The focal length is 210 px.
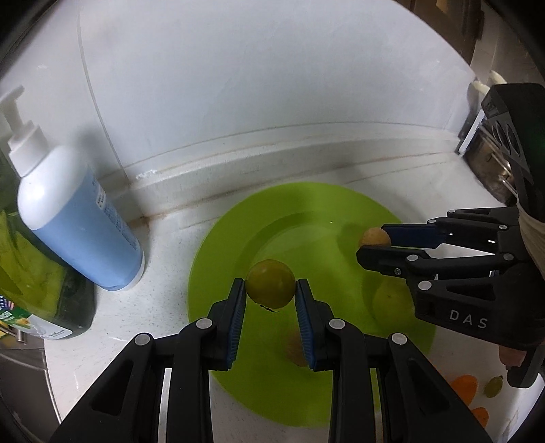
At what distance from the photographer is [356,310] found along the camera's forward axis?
0.157m

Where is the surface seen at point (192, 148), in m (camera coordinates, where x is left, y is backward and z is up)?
(0.075, -0.181, 0.080)

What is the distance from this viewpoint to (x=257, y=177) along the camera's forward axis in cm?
22.7

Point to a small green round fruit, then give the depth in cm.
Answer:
(270,286), 11.0 cm

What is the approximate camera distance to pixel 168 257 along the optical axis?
0.181m

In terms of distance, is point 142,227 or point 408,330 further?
point 142,227

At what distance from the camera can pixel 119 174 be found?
0.529 feet

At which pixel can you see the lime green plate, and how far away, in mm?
(238, 239), 178 mm

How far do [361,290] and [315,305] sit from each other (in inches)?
3.72

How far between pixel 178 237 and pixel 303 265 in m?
0.123

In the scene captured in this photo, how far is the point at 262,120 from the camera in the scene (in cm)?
18.7

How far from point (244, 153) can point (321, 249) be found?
0.396 feet

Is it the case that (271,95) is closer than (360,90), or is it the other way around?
(271,95)

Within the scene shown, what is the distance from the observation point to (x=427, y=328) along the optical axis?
13.0cm

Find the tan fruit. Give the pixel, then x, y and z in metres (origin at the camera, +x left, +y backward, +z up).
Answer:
[374,238], at (-0.078, -0.143, -0.005)

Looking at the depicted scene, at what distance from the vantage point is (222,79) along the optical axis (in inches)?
5.43

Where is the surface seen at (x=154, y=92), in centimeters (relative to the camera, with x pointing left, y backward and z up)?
(9.2, -12.0, 11.1)

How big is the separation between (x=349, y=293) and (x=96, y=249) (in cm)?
19.8

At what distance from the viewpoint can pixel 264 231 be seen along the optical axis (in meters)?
0.189

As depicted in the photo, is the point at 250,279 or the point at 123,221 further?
the point at 123,221
